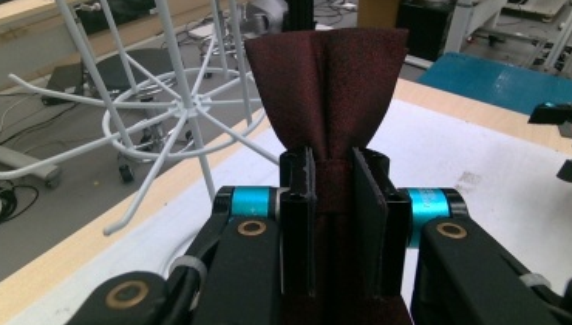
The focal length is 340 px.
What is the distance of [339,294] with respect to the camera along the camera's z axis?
0.095 m

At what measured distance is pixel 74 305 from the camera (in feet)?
1.094

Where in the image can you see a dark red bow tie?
[326, 99]

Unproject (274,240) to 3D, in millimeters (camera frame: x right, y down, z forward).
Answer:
(-2, 15, 67)

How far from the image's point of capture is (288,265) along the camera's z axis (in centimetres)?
8.0

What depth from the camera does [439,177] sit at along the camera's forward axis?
443 millimetres

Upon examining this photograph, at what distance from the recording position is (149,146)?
4.768ft

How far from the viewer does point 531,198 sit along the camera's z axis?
0.407 m

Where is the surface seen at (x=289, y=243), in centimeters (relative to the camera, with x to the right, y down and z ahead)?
(0.1, 1.9, 7.8)

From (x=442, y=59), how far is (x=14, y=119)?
226.6 cm

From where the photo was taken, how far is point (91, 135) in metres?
1.692

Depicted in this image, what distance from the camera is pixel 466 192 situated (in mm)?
419

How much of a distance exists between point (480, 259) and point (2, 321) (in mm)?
446

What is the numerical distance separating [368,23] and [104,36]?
1888 mm

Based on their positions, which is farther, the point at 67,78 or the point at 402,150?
the point at 67,78

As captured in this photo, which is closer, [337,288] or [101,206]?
[337,288]

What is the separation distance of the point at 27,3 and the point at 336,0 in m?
2.685

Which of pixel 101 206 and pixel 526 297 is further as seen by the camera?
pixel 101 206
